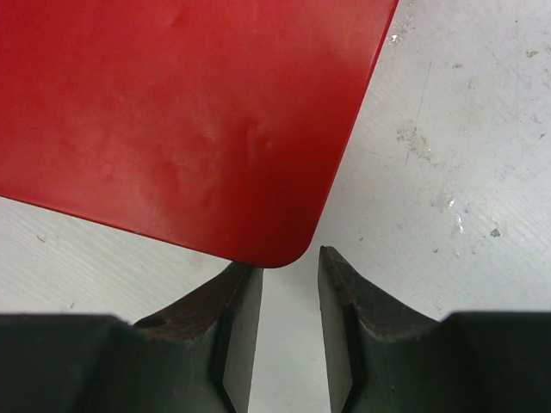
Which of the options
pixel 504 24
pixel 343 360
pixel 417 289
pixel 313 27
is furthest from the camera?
pixel 417 289

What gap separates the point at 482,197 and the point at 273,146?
12.9 cm

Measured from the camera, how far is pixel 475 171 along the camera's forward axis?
0.177 metres

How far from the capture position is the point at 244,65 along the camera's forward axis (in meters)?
0.102

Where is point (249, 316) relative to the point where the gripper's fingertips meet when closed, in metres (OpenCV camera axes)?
(-0.013, 0.014, -0.040)

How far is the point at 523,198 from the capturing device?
0.180 meters

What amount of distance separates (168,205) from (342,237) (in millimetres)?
104

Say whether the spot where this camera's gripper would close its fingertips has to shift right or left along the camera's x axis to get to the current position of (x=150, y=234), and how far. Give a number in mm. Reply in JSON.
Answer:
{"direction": "left", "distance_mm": 43}

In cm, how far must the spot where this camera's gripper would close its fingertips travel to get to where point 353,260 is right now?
5.7

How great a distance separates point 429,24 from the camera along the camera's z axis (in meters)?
0.160

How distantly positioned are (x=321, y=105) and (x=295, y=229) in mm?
37

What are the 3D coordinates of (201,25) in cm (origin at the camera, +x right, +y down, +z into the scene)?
(-2.0, -4.8, 10.0)

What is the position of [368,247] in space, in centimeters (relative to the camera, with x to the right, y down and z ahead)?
(4.8, 2.1, 19.0)

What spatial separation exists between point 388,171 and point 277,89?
0.310 ft

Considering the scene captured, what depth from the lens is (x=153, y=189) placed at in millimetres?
109

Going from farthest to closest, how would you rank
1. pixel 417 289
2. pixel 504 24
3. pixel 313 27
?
1. pixel 417 289
2. pixel 504 24
3. pixel 313 27

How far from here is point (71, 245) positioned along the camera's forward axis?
19.6cm

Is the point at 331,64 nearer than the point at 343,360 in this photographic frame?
No

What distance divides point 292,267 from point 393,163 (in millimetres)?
73

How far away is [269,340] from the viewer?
0.208 m

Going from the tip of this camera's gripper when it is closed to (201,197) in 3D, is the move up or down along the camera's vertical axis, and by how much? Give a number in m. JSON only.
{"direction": "up", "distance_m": 0.021}

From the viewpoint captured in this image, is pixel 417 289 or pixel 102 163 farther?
pixel 417 289

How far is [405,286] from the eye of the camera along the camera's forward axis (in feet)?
0.643

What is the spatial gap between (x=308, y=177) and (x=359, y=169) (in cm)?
7.7

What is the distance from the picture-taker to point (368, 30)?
10.0cm

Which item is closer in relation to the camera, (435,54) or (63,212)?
(63,212)

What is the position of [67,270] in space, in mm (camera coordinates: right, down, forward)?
(-108, 33, 199)
